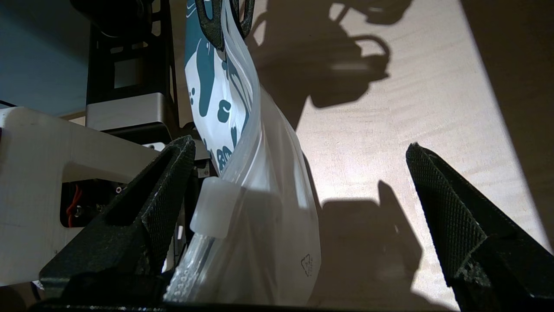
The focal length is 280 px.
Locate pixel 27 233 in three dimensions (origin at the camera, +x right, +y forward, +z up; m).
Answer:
(-0.196, 0.216, -0.062)

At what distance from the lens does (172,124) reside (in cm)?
46.6

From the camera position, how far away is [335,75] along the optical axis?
0.847 feet

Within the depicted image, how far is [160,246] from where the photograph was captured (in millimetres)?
85

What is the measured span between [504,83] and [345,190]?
153mm

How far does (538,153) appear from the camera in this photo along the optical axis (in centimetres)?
21.0

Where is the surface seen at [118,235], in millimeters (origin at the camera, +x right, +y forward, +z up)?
(-40, 69, -20)

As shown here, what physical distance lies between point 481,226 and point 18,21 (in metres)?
1.101

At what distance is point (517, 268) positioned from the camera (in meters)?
0.062

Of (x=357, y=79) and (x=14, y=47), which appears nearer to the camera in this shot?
(x=357, y=79)

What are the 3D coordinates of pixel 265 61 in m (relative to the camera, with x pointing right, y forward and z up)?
(-0.014, 0.278, 0.091)

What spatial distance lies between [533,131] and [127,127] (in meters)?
0.499

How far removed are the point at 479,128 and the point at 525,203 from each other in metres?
0.063

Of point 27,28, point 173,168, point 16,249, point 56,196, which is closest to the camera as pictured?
point 173,168

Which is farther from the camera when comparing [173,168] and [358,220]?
[358,220]

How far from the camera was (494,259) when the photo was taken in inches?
2.61

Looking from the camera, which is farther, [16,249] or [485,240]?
[16,249]

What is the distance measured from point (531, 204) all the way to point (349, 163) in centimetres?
13.2

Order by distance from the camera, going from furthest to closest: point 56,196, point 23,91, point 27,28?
point 23,91
point 27,28
point 56,196

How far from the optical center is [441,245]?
0.090 metres

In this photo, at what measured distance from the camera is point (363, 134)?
0.241 metres

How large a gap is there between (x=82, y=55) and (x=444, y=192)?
46.38 inches

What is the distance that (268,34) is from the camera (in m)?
0.284
